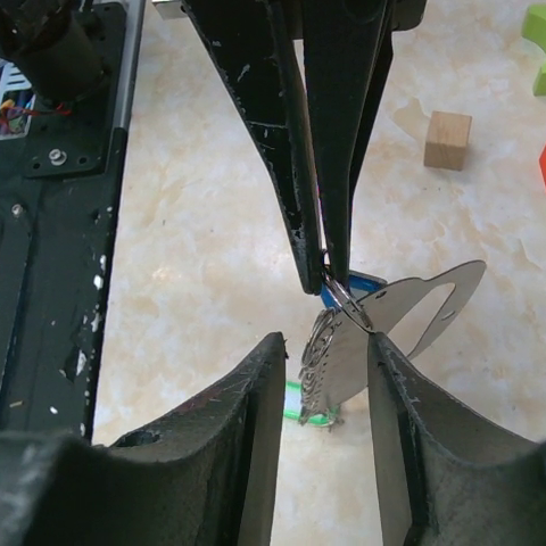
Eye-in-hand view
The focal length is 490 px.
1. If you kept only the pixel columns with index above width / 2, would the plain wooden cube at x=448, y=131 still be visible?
yes
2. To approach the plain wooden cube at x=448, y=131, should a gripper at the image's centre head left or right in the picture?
right
